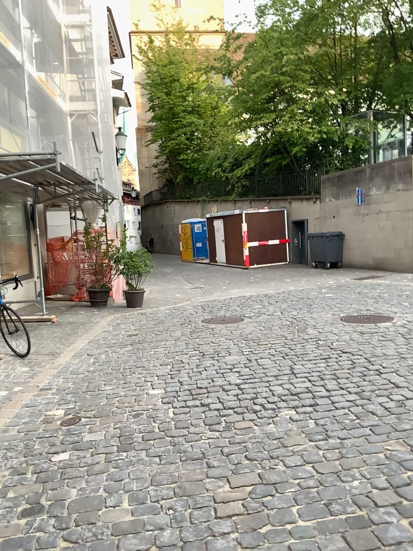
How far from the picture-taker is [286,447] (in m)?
3.05

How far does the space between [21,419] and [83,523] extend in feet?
5.37

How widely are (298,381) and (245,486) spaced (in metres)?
1.83

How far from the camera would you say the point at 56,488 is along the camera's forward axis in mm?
2742

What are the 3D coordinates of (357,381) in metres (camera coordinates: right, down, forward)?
(1.37, 0.98, 4.21)

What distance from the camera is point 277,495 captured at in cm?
253

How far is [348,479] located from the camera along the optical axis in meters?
2.62

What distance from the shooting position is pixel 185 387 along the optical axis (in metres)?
4.34

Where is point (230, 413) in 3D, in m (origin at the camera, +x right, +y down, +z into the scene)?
(0.18, 1.12, 3.68)

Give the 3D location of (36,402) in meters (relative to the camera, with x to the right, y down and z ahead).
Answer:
(-1.54, 1.16, 4.14)

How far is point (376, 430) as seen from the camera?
3199 millimetres

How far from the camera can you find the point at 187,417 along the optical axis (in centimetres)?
364

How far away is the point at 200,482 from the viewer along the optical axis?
2707 mm

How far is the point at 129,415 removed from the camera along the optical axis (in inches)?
147
